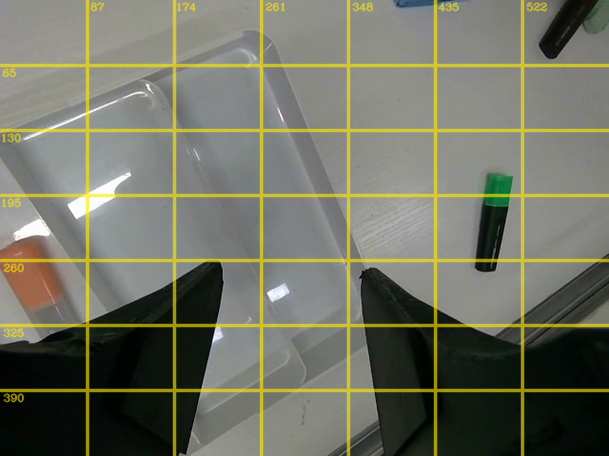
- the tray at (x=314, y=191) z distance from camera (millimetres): 324
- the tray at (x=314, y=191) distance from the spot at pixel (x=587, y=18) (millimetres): 353
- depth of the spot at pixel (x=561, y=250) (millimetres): 455
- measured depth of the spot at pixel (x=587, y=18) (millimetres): 391
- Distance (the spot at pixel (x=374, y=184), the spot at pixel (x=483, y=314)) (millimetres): 216
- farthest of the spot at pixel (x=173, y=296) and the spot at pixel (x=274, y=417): spot at pixel (x=274, y=417)
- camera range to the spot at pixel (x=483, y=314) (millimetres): 429
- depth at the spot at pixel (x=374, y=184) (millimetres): 346
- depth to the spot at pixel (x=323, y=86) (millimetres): 311
